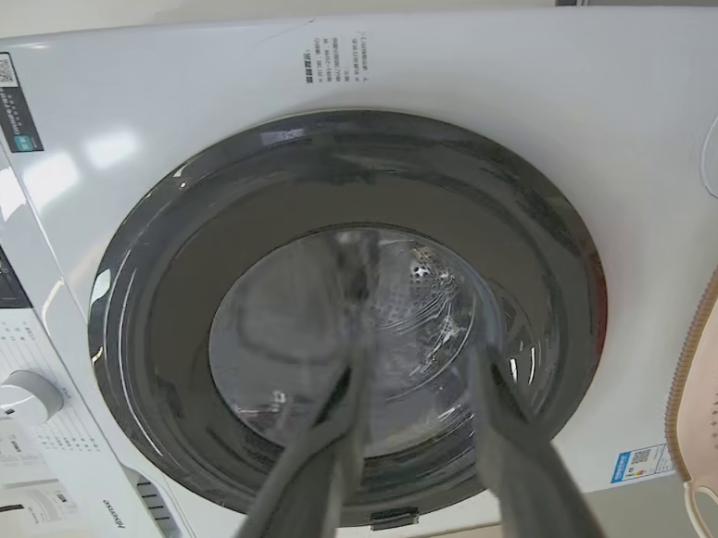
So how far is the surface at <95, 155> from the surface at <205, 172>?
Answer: 8.7 cm.
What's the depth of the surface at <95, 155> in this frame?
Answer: 38.3 cm.
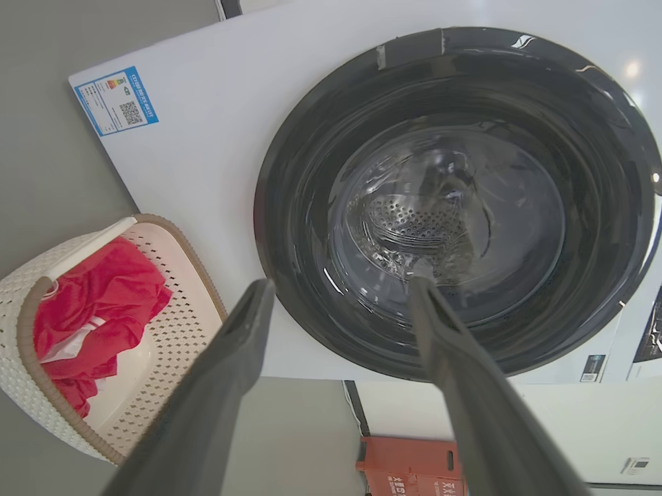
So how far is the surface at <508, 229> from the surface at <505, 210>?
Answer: 2.9 cm.
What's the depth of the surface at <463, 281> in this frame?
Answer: 52.8 cm.
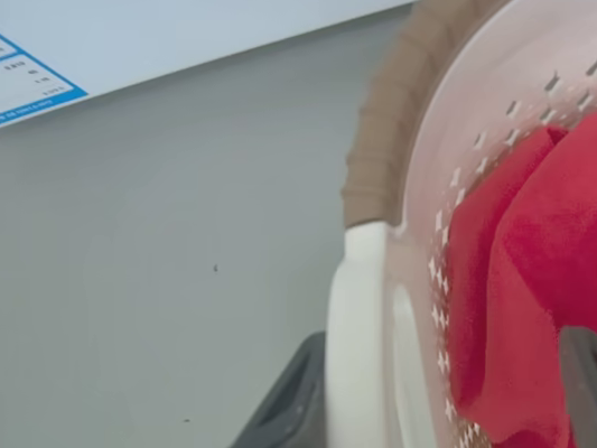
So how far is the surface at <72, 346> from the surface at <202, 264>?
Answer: 6.4 cm.
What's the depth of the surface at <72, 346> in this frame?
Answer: 26.0 cm.
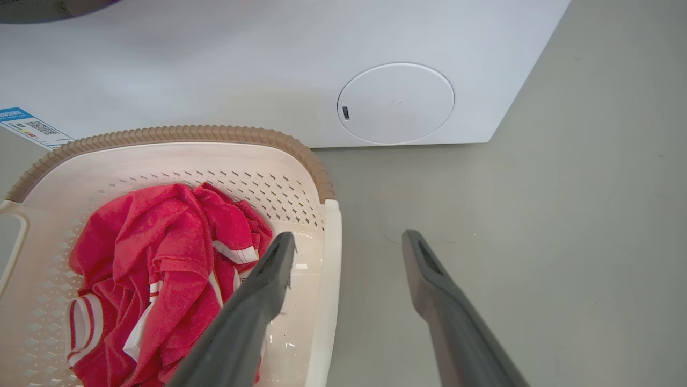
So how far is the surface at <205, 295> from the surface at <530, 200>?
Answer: 34.6 cm.
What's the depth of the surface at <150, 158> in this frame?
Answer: 21.9 cm.
